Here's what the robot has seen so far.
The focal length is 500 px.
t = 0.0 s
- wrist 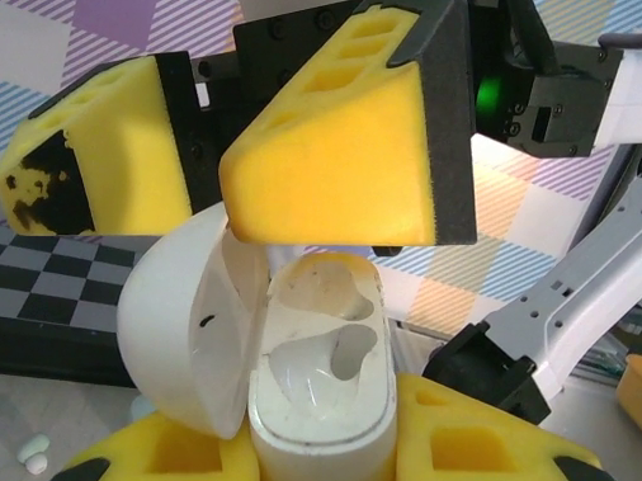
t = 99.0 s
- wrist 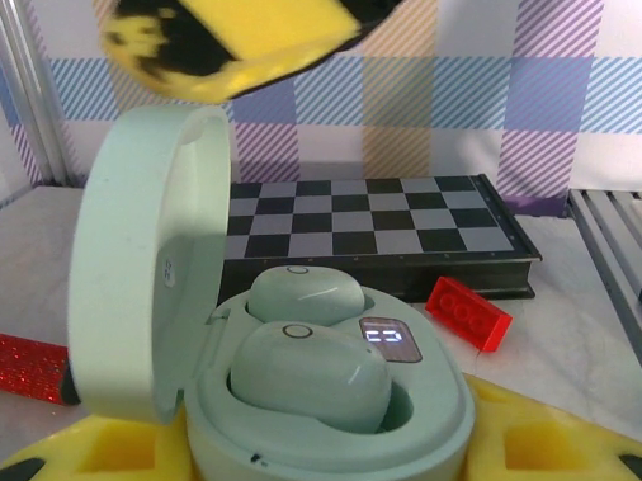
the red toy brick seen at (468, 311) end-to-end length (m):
0.068
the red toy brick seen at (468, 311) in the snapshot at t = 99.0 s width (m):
0.038
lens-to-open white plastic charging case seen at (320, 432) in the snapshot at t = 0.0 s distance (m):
0.061
